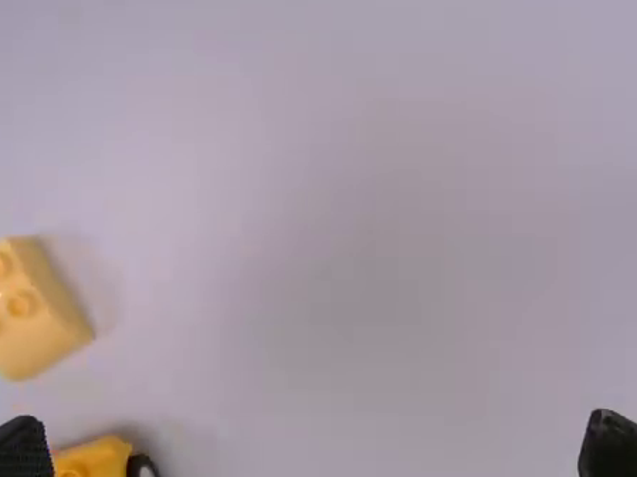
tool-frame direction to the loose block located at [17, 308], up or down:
down
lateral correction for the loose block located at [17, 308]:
left
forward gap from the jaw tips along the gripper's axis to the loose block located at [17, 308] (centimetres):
9.5
